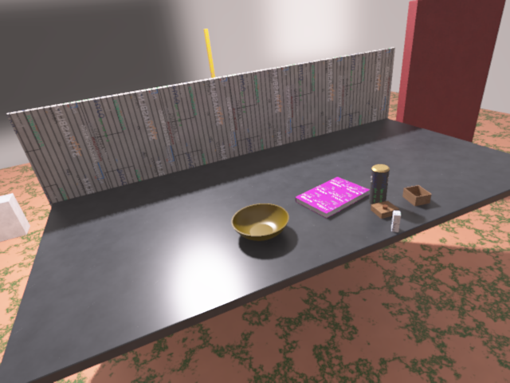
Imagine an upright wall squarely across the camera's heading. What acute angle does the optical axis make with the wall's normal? ~28 degrees
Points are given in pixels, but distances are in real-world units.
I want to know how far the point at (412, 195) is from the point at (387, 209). ~11.3 centimeters
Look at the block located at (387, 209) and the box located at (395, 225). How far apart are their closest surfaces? ~5.0 centimeters
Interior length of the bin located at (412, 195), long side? ~6.3 centimeters
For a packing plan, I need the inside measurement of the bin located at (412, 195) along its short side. ~5.1 centimeters
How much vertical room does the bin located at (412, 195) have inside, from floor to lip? ~3.2 centimeters
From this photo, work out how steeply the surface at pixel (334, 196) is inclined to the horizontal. ~0 degrees
